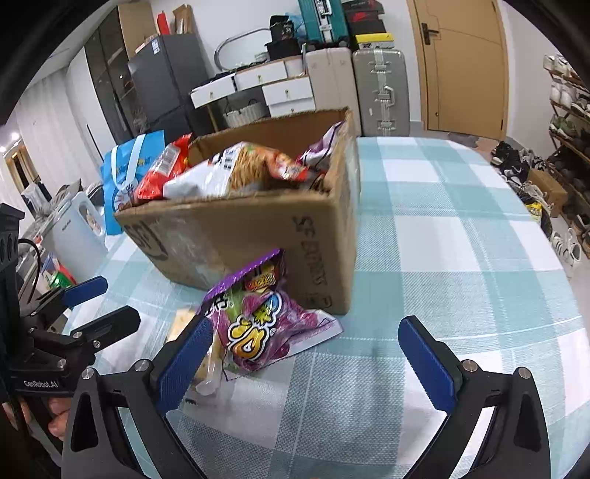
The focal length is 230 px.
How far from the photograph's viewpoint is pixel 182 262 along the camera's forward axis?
0.185 metres

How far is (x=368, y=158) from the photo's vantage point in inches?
14.56

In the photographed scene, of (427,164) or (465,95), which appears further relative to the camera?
(465,95)

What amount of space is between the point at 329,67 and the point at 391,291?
1.780 m

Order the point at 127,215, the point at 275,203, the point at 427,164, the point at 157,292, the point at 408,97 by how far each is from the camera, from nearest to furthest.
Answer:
the point at 275,203, the point at 127,215, the point at 157,292, the point at 427,164, the point at 408,97

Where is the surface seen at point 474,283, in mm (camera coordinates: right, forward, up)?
(157, 168, -27)

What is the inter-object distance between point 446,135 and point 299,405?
8.095 feet

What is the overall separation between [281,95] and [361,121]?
0.679 m

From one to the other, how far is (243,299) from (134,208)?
12.7 centimetres

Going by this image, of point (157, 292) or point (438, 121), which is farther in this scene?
point (438, 121)

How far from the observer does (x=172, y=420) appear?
130 millimetres

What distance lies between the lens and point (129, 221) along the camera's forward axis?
159 millimetres

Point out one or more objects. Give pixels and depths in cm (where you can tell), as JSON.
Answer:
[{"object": "white appliance", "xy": [79, 225]}, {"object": "purple snack bag", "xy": [258, 320], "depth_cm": 12.9}]

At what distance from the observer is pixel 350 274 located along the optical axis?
0.526 feet

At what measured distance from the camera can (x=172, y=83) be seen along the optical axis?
1.396 m

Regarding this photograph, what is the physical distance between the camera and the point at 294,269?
139 mm

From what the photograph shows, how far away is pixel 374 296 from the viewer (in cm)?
18.5

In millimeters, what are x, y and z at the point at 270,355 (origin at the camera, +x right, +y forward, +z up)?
(-23, 139, -67)
